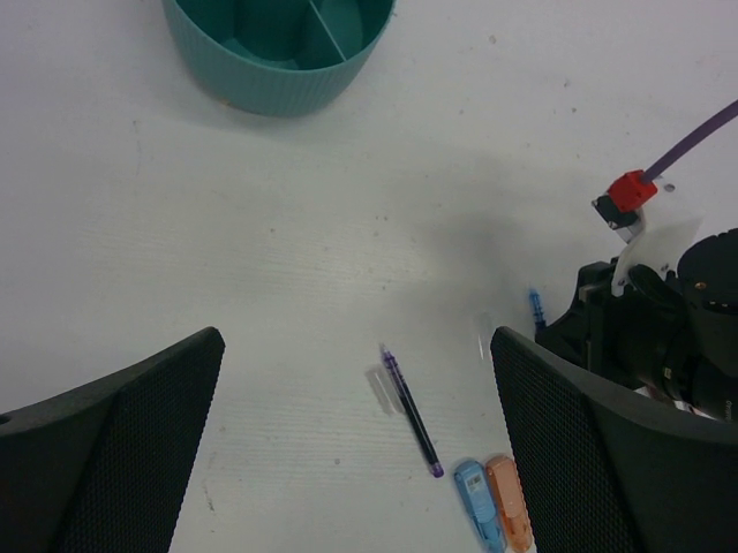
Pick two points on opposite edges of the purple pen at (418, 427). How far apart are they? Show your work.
True size ~ 12.2 cm
Opposite edges: (382, 345), (440, 476)
Size in the image = sqrt((440 - 382)**2 + (476 - 345)**2) = 143 px
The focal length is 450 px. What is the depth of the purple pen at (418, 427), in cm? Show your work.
Depth = focal length * true size / size in the image = 450 * 12.2 / 143 = 38.4 cm
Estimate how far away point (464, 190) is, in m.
0.41
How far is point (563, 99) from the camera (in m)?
0.45
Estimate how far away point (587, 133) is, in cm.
45.4
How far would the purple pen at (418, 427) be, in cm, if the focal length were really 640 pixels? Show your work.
Depth = focal length * true size / size in the image = 640 * 12.2 / 143 = 54.6 cm
